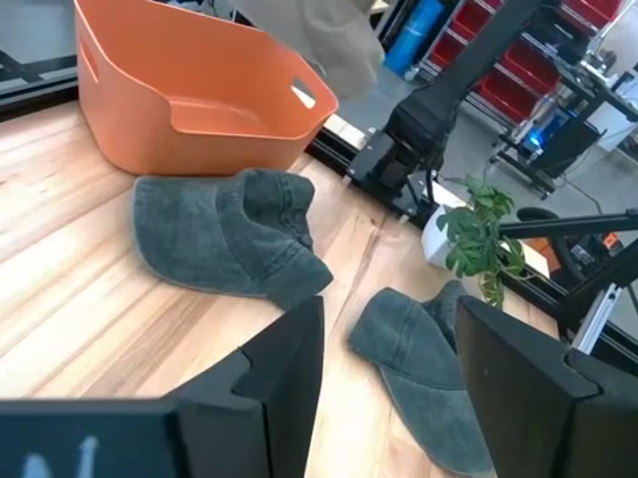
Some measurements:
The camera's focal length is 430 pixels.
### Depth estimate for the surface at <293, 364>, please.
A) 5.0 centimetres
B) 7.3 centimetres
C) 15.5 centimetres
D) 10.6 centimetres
B

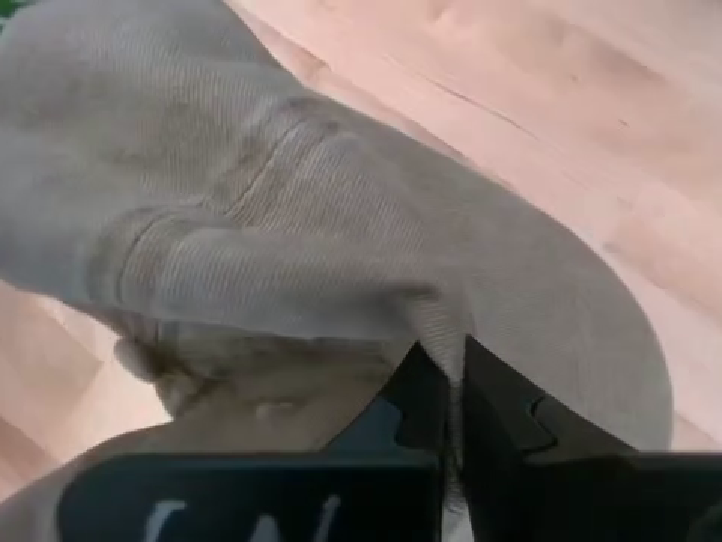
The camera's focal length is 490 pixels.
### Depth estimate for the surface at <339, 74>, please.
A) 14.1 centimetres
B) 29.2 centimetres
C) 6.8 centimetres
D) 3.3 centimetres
B

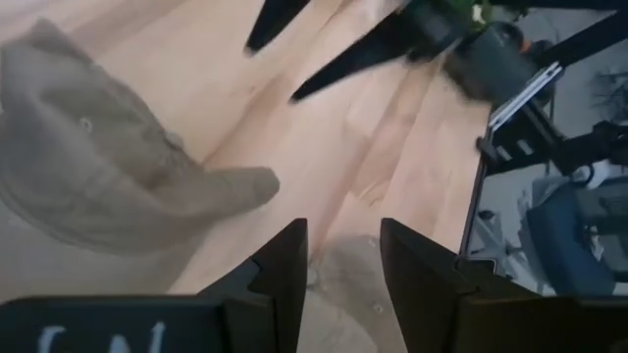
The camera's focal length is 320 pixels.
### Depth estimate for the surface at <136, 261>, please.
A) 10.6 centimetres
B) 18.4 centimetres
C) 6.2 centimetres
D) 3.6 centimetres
B

